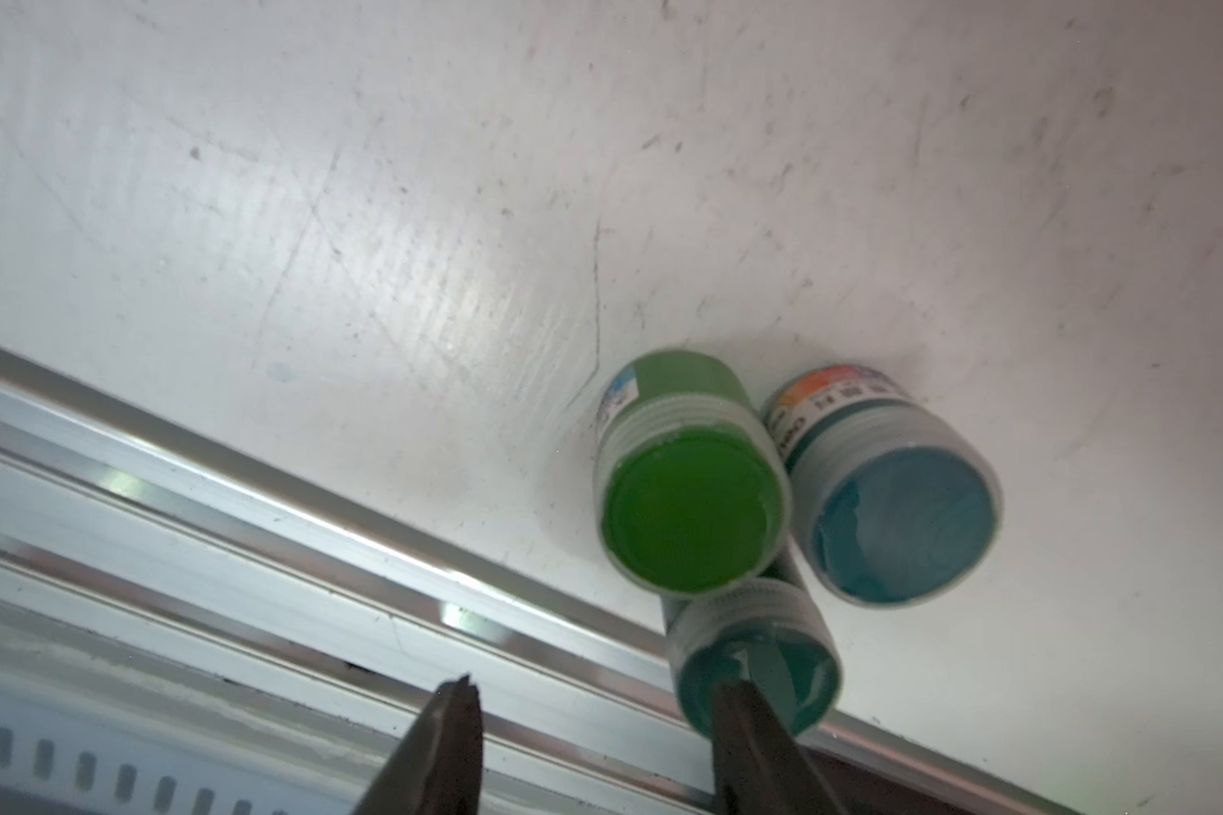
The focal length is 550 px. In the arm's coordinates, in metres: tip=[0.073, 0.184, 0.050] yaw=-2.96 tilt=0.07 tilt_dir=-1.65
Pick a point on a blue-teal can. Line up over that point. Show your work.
Blue-teal can: at (898, 516)
Where the gripper would land: (608, 544)
Offset right in the image ≈ 0.048 m
Offset up in the image ≈ 0.030 m
Image right, in the arm's axes = (cos(yaw), sin(yaw)) = (cos(-2.96), sin(-2.96)) = (-0.984, -0.181)
Image up, in the arm's axes = (-sin(yaw), cos(yaw)) = (0.181, -0.984)
Move = offset right × image right + offset up × image up = 0.048 × (-0.984, -0.181) + 0.030 × (0.181, -0.984) = (-0.042, -0.038) m
Target = tip + move = (0.073, 0.184) + (-0.042, -0.038) = (0.031, 0.146) m
Length of the move = √((-0.042)² + (-0.038)²) = 0.057 m
Already lined up (within 0.02 m)? 0.057 ≥ 0.02, so no
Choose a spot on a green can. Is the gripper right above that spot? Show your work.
Green can: at (692, 510)
Where the gripper would land: (608, 544)
Offset right in the image ≈ 0.013 m
Offset up in the image ≈ 0.032 m
Image right, in the arm's axes = (cos(yaw), sin(yaw)) = (cos(-2.96), sin(-2.96)) = (-0.984, -0.181)
Image up, in the arm's axes = (-sin(yaw), cos(yaw)) = (0.181, -0.984)
Move = offset right × image right + offset up × image up = 0.013 × (-0.984, -0.181) + 0.032 × (0.181, -0.984) = (-0.007, -0.034) m
Target = tip + move = (0.073, 0.184) + (-0.007, -0.034) = (0.066, 0.150) m
Length of the move = √((-0.007)² + (-0.034)²) = 0.035 m
Lined up (within 0.02 m)? 0.035 ≥ 0.02, so no
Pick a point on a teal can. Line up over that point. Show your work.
Teal can: at (771, 647)
Where the gripper would land: (608, 544)
Offset right in the image ≈ 0.029 m
Offset up in the image ≈ 0.004 m
Image right, in the arm's axes = (cos(yaw), sin(yaw)) = (cos(-2.96), sin(-2.96)) = (-0.984, -0.181)
Image up, in the arm's axes = (-sin(yaw), cos(yaw)) = (0.181, -0.984)
Move = offset right × image right + offset up × image up = 0.029 × (-0.984, -0.181) + 0.004 × (0.181, -0.984) = (-0.028, -0.009) m
Target = tip + move = (0.073, 0.184) + (-0.028, -0.009) = (0.045, 0.175) m
Length of the move = √((-0.028)² + (-0.009)²) = 0.029 m
Already lined up (within 0.02 m)? 0.029 ≥ 0.02, so no
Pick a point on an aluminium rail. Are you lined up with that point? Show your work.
Aluminium rail: at (188, 507)
Where the gripper would land: (608, 544)
Offset right in the image ≈ -0.100 m
Offset up in the image ≈ 0.010 m
Image right, in the arm's axes = (cos(yaw), sin(yaw)) = (cos(-2.96), sin(-2.96)) = (-0.984, -0.181)
Image up, in the arm's axes = (-sin(yaw), cos(yaw)) = (0.181, -0.984)
Move = offset right × image right + offset up × image up = -0.100 × (-0.984, -0.181) + 0.010 × (0.181, -0.984) = (0.100, 0.008) m
Target = tip + move = (0.073, 0.184) + (0.100, 0.008) = (0.173, 0.192) m
Length of the move = √(0.100² + 0.008²) = 0.100 m
Lined up (within 0.02 m)? 0.100 ≥ 0.02, so no
